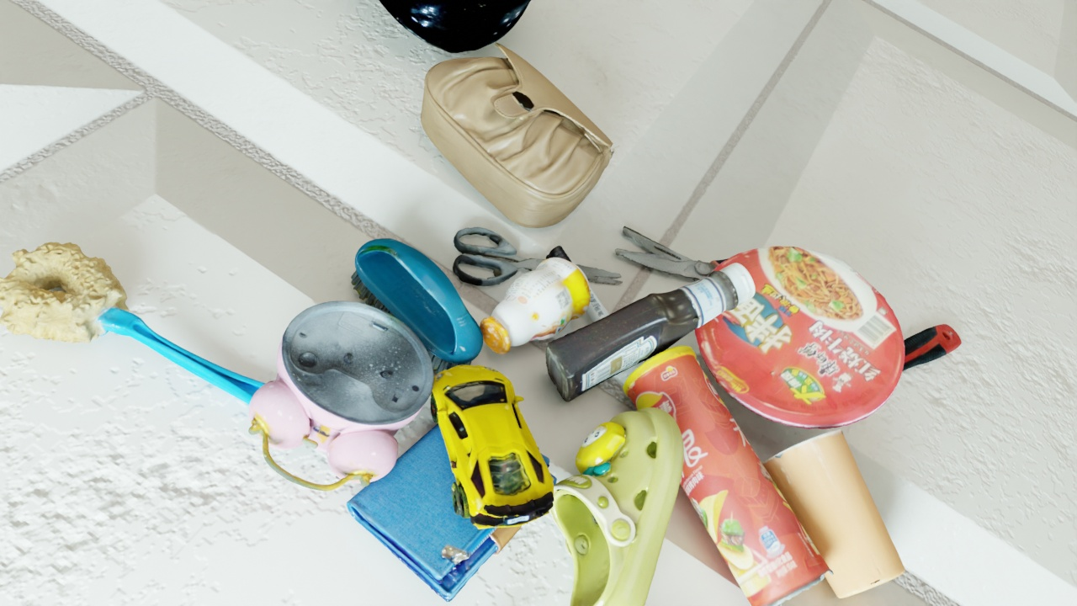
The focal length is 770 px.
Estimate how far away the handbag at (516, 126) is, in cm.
80.3
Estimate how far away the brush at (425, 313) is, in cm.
66.1
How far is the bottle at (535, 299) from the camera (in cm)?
69.5
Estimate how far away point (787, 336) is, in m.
0.701
